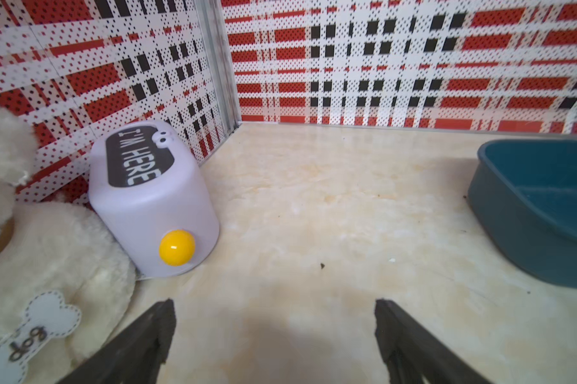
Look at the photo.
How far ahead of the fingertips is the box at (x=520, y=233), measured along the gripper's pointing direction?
Approx. 10.0 centimeters.
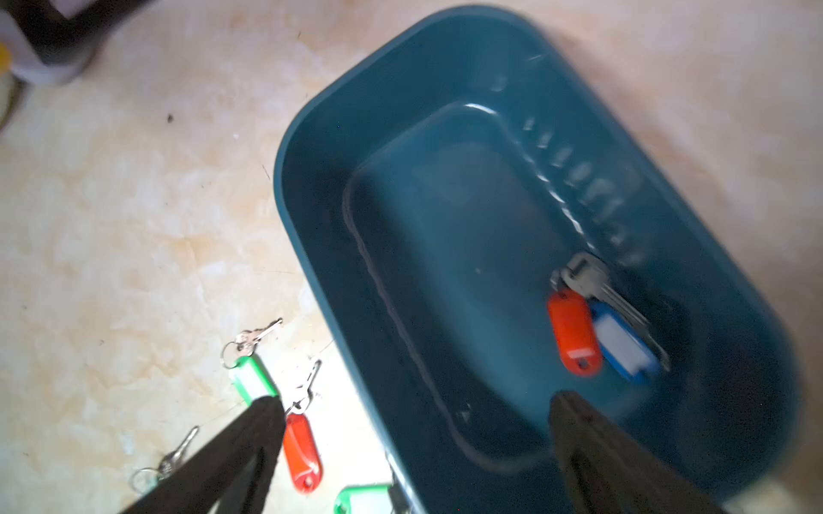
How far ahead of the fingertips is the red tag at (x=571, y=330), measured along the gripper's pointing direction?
Approx. 7.4 centimeters.
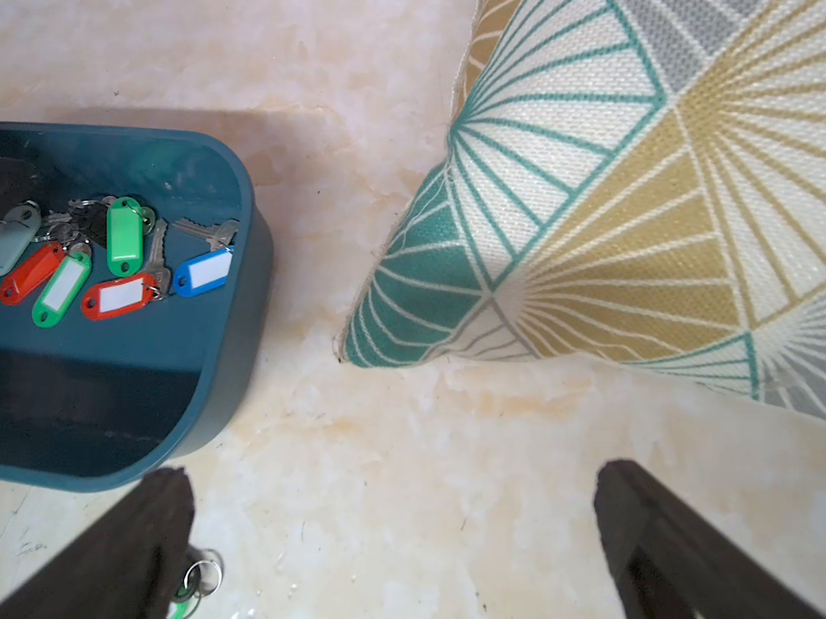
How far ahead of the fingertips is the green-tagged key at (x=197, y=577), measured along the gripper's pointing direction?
Approx. 6.5 centimeters.
